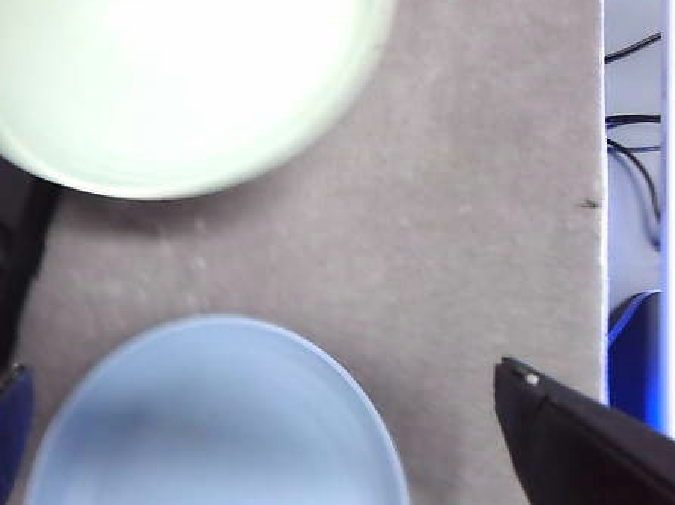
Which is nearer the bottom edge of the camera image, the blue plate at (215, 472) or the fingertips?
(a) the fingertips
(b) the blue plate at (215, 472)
(b)
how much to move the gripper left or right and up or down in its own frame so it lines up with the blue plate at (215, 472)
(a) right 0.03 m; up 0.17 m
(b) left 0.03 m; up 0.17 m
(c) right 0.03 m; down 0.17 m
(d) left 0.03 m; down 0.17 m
(d)
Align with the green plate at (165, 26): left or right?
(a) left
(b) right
(a)
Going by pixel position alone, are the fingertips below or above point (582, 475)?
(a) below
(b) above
(b)
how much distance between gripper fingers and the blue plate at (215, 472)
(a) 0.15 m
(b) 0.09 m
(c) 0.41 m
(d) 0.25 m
(d)
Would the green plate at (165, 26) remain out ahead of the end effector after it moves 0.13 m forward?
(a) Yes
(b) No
(a)
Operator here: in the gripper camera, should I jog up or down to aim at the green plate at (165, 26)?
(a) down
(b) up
(b)
